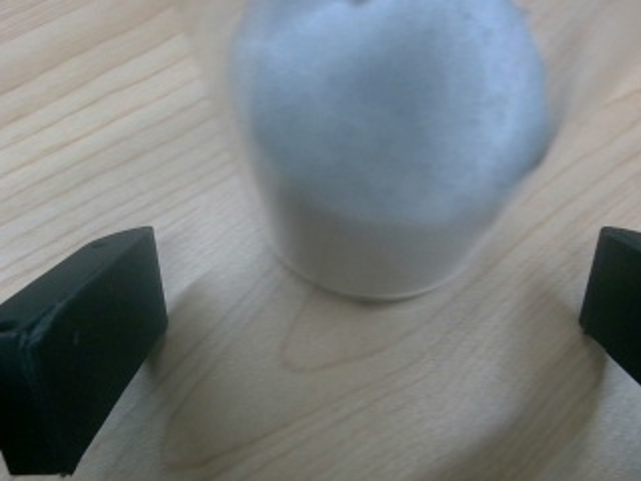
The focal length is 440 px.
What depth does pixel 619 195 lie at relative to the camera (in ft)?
0.427

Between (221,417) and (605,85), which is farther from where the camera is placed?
(605,85)

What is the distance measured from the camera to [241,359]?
114 millimetres

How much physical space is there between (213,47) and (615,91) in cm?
13.9

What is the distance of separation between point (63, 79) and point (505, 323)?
0.538ft

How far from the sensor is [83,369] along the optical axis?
6.7cm

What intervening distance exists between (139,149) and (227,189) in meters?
0.042

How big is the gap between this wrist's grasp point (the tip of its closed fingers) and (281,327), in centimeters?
3.3

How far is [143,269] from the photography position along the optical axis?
8.4cm

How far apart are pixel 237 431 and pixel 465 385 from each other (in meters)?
0.058

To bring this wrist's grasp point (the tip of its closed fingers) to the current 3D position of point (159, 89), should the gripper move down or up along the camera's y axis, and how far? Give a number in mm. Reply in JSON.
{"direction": "up", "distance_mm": 54}

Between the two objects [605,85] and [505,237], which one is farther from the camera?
[605,85]

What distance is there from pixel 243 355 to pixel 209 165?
0.054 meters

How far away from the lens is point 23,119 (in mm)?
146

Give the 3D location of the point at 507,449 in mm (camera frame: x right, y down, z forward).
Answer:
(46, 51, 104)

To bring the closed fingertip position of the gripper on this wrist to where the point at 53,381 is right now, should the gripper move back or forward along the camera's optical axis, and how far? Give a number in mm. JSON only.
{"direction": "back", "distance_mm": 50}

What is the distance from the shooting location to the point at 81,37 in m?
0.160

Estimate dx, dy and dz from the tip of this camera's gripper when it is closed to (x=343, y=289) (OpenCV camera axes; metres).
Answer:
(-0.009, 0.009, -0.009)

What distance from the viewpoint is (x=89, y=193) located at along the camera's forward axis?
0.442 ft

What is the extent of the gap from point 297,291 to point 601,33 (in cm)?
15.0

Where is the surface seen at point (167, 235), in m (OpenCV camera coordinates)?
(-0.043, -0.001, 0.123)

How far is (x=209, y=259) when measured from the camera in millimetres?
123

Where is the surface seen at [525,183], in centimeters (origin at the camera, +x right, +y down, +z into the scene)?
(5.8, -1.6, 12.0)

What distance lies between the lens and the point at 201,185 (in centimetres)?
12.2

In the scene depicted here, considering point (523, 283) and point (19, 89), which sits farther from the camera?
point (19, 89)
